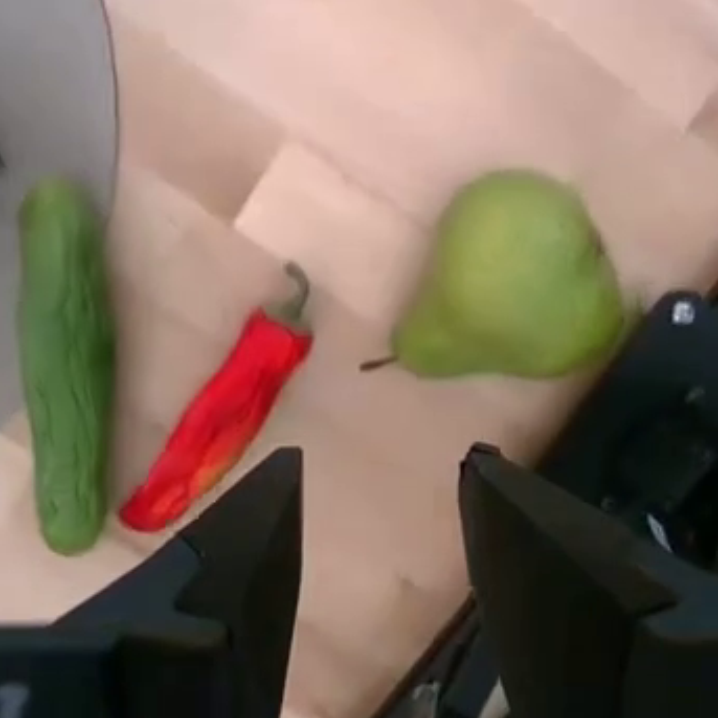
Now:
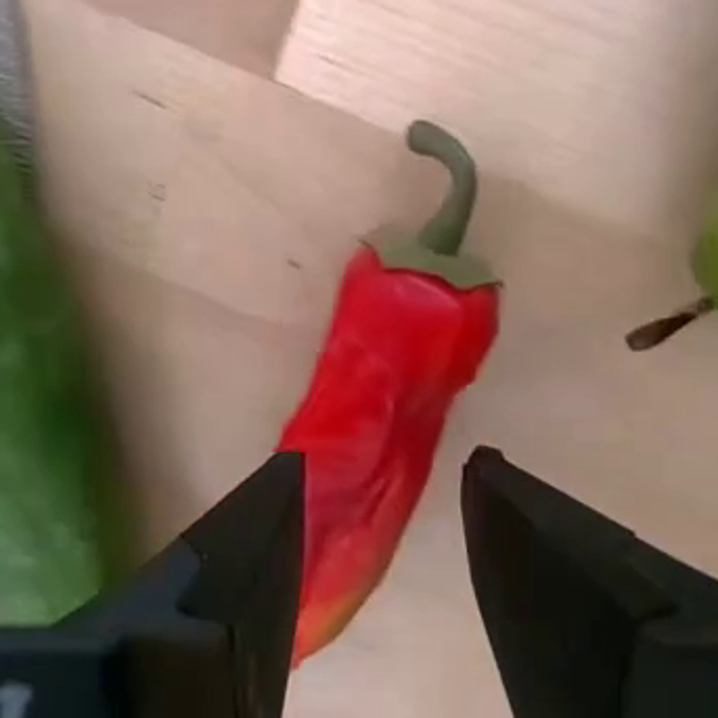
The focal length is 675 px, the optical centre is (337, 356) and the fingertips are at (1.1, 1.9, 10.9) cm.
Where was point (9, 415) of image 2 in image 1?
[81, 351]
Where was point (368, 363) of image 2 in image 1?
[252, 361]
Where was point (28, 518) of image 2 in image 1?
[76, 402]
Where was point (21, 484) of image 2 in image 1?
[77, 386]
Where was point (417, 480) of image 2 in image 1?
[264, 413]
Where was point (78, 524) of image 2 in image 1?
[96, 410]
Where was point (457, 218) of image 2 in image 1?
[299, 304]
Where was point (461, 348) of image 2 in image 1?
[291, 361]
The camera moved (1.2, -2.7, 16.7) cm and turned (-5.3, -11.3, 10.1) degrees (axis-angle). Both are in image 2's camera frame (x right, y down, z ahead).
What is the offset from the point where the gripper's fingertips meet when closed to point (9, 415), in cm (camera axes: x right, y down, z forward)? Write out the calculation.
In image 1: (81, 351)
Lens distortion: small
With the camera's turn undone = (81, 351) rotated by (5.3, 11.3, -10.1) degrees = (221, 322)
Shift in x = 221 - 9 = 212 px
Pixels from centre = 221 - 337 = -116 px
Depth = (focal length · move right - pixels from centre · move ahead) / shift = (675 · 1.2 - (-116) · 16.7) / 212 = (810 - (-1937.2)) / 212 = 2747.2 / 212 = 13.0 cm
Right of the camera = (x - centre x) · depth / focal length = (9 - 337) · 13.0 / 675 = -6.3 cm
Down from the camera = (y - centre y) · depth / focal length = (415 - 356) · 13.0 / 675 = 1.1 cm
Offset = (right, down, depth) - fingertips = (-6.3, 1.1, 13.0) - (1.1, 1.9, 10.9) = (-7.4, -0.8, 2.1) cm
If I closed now, would that point be between the fingertips? no
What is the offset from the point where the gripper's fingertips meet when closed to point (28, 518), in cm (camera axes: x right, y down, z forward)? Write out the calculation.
In image 1: (76, 402)
Lens distortion: small
With the camera's turn undone = (76, 402) rotated by (5.3, 11.3, -10.1) degrees = (226, 370)
Shift in x = 226 - 28 = 198 px
Pixels from centre = 226 - 337 = -111 px
Depth = (focal length · move right - pixels from centre · move ahead) / shift = (675 · 1.2 - (-111) · 16.7) / 198 = (810 - (-1853.7)) / 198 = 2663.7 / 198 = 13.5 cm
Right of the camera = (x - centre x) · depth / focal length = (28 - 337) · 13.5 / 675 = -6.2 cm
Down from the camera = (y - centre y) · depth / focal length = (518 - 356) · 13.5 / 675 = 3.2 cm
Offset = (right, down, depth) - fingertips = (-6.2, 3.2, 13.5) - (1.1, 1.9, 10.9) = (-7.3, 1.3, 2.6) cm
If I closed now, would that point be between the fingertips? no
